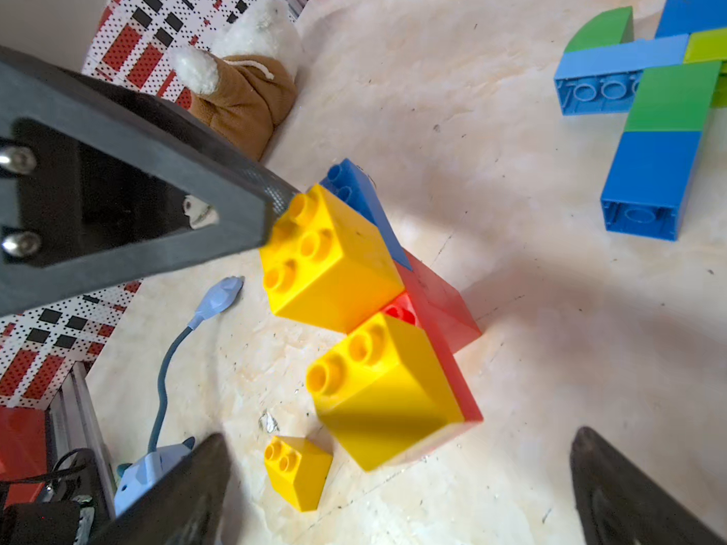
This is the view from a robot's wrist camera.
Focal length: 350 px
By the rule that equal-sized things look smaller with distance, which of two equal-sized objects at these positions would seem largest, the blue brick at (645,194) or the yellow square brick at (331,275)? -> the yellow square brick
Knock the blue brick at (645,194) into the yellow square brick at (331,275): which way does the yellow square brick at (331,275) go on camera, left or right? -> left
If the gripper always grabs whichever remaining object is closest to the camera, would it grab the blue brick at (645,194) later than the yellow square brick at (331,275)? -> yes
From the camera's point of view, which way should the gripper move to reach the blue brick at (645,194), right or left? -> right
